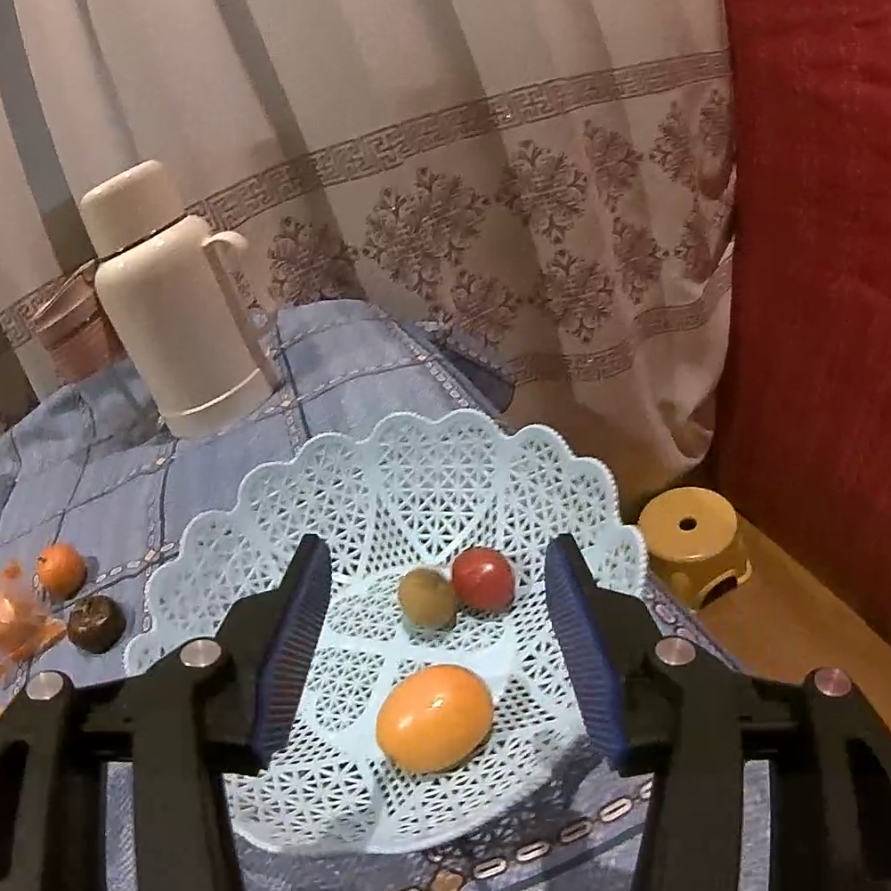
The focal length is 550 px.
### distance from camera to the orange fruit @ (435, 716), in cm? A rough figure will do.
roughly 17 cm

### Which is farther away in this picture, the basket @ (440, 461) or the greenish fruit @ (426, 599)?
the basket

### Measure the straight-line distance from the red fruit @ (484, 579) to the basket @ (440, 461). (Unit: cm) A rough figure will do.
roughly 7 cm

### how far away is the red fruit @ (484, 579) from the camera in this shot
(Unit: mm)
roughly 228 mm

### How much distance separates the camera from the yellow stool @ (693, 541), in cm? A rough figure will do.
roughly 92 cm

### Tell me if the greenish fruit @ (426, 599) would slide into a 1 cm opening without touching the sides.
no

